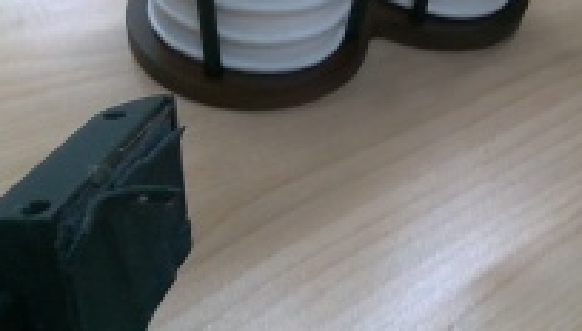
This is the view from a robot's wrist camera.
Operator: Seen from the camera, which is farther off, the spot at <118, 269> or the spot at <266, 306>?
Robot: the spot at <266, 306>
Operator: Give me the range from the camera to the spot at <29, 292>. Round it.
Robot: 8 cm
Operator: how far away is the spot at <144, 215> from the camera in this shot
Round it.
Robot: 9 cm
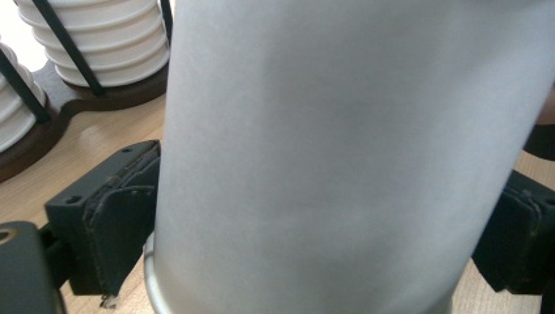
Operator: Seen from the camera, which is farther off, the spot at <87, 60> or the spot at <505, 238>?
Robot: the spot at <87, 60>
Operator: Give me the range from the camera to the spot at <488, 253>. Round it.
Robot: 7 cm
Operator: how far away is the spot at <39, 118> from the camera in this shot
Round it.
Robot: 18 cm
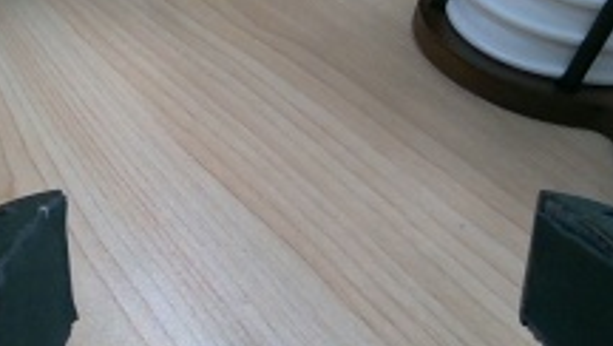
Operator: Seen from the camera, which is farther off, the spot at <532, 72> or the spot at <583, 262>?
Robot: the spot at <532, 72>
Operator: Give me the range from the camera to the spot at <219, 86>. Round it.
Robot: 22 cm
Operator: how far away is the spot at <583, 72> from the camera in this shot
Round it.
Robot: 22 cm
